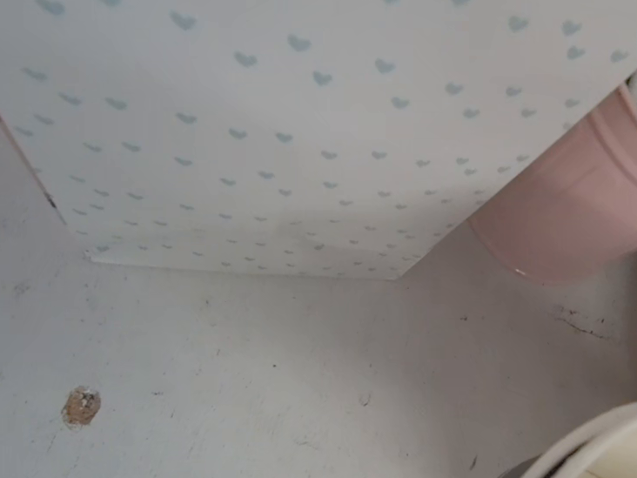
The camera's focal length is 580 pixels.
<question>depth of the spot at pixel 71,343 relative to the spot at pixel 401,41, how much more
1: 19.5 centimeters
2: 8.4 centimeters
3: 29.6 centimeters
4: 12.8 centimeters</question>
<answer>4</answer>
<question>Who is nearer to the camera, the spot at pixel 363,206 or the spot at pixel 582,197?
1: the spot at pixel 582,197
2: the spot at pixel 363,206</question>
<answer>2</answer>
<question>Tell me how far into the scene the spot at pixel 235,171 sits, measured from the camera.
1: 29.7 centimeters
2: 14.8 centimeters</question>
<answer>2</answer>
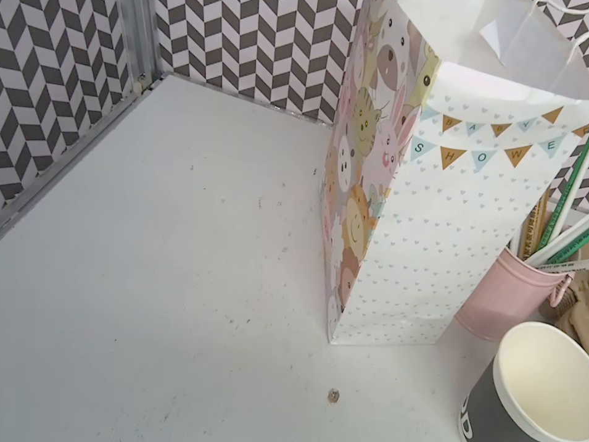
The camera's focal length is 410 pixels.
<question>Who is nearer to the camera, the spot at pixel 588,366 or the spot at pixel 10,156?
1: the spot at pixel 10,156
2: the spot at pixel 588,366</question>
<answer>2</answer>
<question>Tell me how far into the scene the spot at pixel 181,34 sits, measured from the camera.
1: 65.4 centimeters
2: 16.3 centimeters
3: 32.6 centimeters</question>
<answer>1</answer>
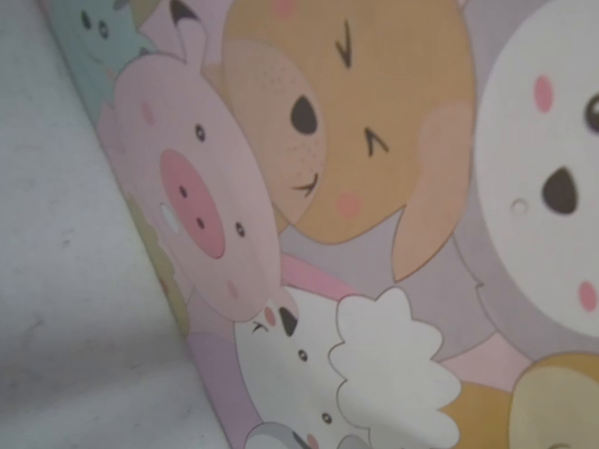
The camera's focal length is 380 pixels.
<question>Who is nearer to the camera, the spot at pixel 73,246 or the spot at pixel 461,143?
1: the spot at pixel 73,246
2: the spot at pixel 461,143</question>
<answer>2</answer>
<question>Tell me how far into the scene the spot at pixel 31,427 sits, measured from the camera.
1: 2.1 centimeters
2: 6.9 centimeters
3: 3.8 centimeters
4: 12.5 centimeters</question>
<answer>4</answer>
